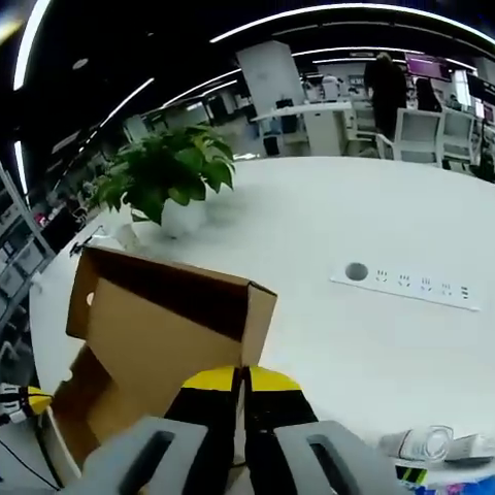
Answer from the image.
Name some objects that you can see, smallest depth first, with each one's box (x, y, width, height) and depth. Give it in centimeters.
green potted plant: [90, 126, 144, 110], 45.2 cm
white office chair: [349, 100, 29, 41], 200.5 cm
white desk: [253, 101, 99, 21], 212.6 cm

